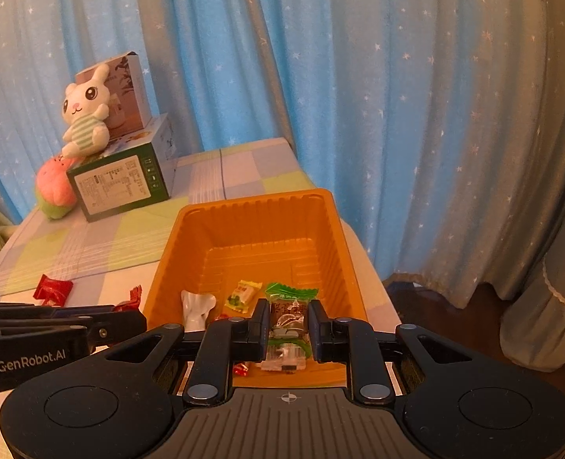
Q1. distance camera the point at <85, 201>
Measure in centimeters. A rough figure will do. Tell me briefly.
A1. 51 centimetres.

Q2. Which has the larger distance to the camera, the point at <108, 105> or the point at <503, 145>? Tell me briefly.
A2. The point at <503, 145> is further.

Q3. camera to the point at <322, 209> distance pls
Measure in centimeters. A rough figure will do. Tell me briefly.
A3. I'd say 39 centimetres.

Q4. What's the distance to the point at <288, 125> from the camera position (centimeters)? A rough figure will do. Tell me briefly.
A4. About 72 centimetres.

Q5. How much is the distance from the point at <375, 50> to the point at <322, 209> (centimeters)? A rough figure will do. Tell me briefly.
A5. roughly 51 centimetres

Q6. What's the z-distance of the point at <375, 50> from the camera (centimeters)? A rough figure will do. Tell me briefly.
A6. Depth: 61 centimetres.

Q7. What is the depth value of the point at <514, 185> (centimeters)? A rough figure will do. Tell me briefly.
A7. Maybe 70 centimetres.

